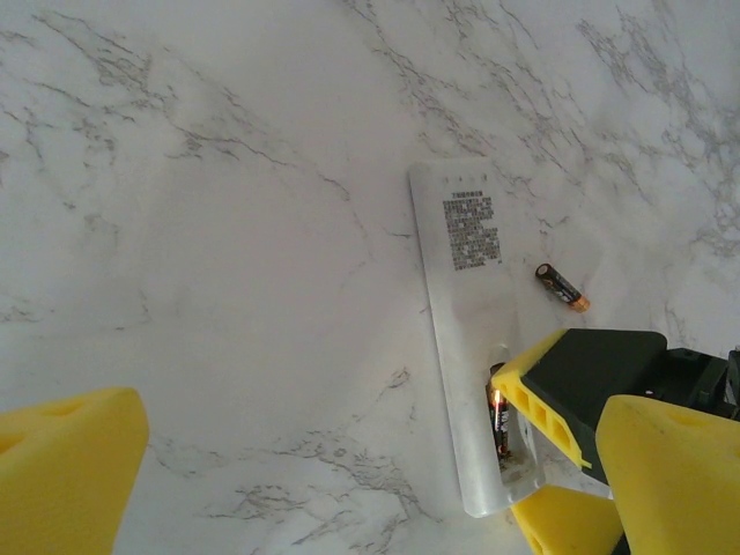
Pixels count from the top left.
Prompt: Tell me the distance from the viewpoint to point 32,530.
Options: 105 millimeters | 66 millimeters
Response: 66 millimeters

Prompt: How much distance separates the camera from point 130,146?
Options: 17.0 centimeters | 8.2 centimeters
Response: 17.0 centimeters

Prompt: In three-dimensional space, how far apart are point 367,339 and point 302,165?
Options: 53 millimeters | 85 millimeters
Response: 85 millimeters

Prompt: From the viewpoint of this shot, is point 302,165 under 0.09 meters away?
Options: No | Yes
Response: No

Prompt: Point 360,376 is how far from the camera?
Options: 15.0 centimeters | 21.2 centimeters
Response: 21.2 centimeters

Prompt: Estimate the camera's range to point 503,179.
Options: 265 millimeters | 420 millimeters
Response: 265 millimeters

